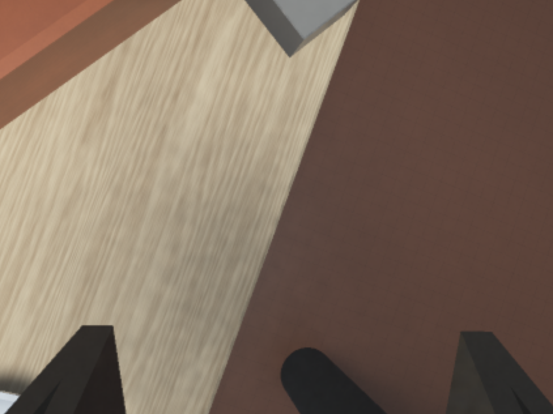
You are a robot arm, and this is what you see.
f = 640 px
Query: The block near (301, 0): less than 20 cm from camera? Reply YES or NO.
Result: NO
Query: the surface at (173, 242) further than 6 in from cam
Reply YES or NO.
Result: YES
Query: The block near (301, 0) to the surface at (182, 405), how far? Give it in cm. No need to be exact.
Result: about 22 cm
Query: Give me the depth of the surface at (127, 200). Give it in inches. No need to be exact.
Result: about 14 in
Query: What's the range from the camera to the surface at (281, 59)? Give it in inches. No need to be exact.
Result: about 14 in
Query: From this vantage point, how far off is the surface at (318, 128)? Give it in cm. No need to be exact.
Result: about 109 cm
